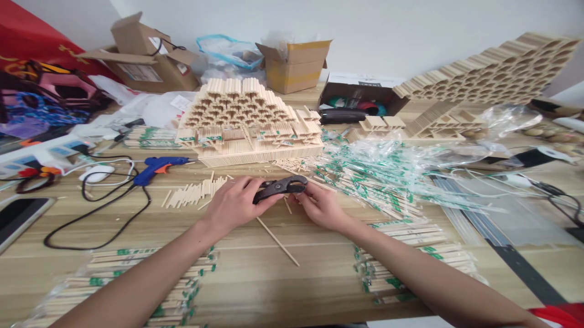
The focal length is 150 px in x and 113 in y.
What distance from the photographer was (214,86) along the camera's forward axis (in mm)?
210

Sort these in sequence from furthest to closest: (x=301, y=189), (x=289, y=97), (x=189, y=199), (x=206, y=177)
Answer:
1. (x=289, y=97)
2. (x=206, y=177)
3. (x=189, y=199)
4. (x=301, y=189)

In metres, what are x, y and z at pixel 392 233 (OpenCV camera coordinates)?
(0.230, 0.201, 0.312)

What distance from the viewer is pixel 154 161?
1.290ft

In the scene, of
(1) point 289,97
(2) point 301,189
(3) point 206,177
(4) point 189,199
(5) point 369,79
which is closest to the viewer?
(2) point 301,189

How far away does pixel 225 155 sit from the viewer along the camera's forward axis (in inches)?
14.68

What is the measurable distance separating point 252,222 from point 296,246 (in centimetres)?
10.8

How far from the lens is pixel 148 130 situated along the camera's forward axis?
45.6 centimetres

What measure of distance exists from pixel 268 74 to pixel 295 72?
0.17 m

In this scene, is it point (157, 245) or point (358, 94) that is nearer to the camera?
point (157, 245)

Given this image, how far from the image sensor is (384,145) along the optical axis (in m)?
0.38

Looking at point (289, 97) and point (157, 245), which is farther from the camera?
point (289, 97)

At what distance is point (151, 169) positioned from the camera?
381mm

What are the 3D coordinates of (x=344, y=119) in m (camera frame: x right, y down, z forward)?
(0.255, -0.248, 0.619)

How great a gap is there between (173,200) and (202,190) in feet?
0.23

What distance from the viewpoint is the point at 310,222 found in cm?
31.8

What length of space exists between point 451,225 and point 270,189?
43.7 cm

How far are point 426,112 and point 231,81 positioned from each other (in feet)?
1.68

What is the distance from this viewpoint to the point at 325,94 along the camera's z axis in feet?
2.10

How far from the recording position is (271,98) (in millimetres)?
244

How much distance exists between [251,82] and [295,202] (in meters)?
0.30

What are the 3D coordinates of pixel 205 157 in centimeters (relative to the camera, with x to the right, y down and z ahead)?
(-20.1, -1.8, 36.7)
